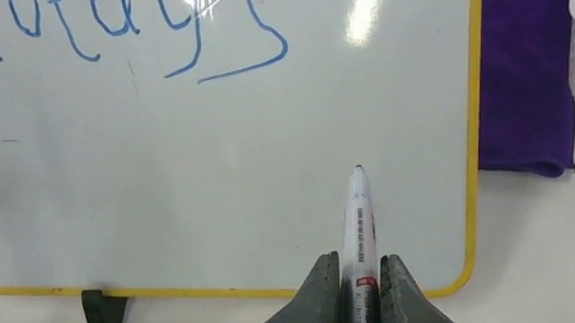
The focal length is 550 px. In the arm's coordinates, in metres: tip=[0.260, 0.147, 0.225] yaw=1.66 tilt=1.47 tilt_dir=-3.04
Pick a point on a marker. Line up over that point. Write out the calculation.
Marker: pixel (358, 214)
Going straight down, the gripper lands at: (361, 264)
Offset right in the image ≈ -0.003 m
Offset up in the image ≈ 0.027 m
Image right, in the arm's axes = (cos(yaw), sin(yaw)) = (cos(1.66), sin(1.66)) = (-0.089, 0.996)
Image up, in the arm's axes = (-sin(yaw), cos(yaw)) = (-0.996, -0.089)
Move = offset right · image right + offset up · image up = -0.003 · (-0.089, 0.996) + 0.027 · (-0.996, -0.089) = (-0.027, -0.005) m
New position = tip + move = (0.260, 0.147) + (-0.027, -0.005) = (0.233, 0.142) m
Distance to move = √((-0.027)² + (-0.005)²) = 0.027 m
Lined up to begin with (within 0.02 m)? 0.027 ≥ 0.02, so no
